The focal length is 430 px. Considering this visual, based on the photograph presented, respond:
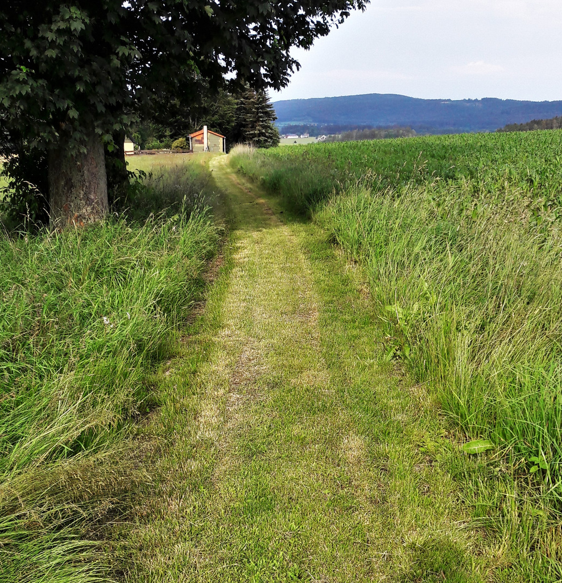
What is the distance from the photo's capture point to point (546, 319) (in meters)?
3.87

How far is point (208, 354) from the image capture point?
4.74 metres

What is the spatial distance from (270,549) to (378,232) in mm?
5158

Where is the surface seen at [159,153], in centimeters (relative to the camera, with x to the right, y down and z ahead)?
(-1210, -1381, 4330)

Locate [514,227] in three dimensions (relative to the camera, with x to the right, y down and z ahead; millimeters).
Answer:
(2848, -781, 5261)

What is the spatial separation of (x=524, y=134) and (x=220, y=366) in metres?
37.7

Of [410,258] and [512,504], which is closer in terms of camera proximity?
[512,504]

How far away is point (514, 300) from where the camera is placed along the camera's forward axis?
14.0ft

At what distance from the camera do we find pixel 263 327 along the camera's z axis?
17.6 feet

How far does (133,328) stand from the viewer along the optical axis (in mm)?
4292

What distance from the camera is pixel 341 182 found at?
11220 mm

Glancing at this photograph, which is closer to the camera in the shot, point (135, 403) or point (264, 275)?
point (135, 403)

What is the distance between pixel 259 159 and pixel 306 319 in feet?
55.7

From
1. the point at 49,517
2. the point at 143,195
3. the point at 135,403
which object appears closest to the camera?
the point at 49,517

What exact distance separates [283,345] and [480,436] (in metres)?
2.29

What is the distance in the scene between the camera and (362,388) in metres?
4.09

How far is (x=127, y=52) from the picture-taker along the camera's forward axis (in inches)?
223

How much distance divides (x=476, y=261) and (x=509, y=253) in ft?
1.35

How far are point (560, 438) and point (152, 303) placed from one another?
388cm

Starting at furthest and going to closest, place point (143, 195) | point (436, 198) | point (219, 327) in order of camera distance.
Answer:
1. point (143, 195)
2. point (436, 198)
3. point (219, 327)

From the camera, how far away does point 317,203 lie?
10.6 metres

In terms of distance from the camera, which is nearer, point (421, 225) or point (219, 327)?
point (219, 327)

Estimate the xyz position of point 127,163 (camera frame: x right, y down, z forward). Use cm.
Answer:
(-324, -270, 915)
